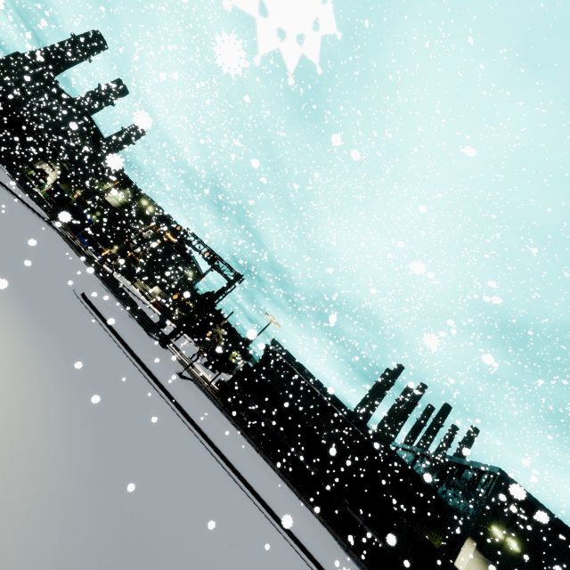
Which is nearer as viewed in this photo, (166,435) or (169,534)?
(169,534)

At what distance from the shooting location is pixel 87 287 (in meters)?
18.9

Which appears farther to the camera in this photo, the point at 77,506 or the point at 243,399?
the point at 243,399

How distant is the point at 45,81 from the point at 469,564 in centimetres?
9392

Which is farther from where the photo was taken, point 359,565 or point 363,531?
point 363,531

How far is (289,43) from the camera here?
0.98 ft

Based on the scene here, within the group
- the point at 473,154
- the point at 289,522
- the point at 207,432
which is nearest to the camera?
the point at 473,154

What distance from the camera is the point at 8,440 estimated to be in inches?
167

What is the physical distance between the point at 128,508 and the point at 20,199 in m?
29.5

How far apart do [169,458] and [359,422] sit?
39.7 meters

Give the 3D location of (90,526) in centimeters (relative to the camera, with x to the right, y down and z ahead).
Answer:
(-288, 358, 422)

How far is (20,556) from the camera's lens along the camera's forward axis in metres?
3.16

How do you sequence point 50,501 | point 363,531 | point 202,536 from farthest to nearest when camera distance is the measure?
1. point 363,531
2. point 202,536
3. point 50,501

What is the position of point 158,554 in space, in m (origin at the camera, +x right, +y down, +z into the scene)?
(-2.17, 4.65, 4.92)

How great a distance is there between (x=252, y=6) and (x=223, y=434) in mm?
17783

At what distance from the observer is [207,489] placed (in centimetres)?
877

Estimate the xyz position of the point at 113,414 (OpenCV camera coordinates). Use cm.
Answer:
(-459, 347, 763)

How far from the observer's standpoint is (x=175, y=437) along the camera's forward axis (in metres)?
10.0

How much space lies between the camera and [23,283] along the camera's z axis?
987cm

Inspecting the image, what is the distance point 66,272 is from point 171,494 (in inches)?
611

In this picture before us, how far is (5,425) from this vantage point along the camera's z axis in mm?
4418

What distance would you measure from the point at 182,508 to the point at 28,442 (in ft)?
12.8

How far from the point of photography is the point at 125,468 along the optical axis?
6094mm
